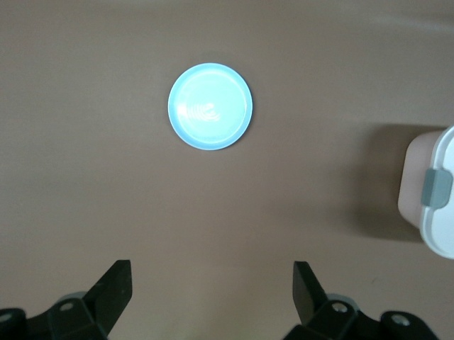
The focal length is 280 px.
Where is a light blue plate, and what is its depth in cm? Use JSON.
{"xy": [210, 98], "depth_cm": 60.5}
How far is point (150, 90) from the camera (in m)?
0.620
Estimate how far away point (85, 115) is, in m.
0.641
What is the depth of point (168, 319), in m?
0.698
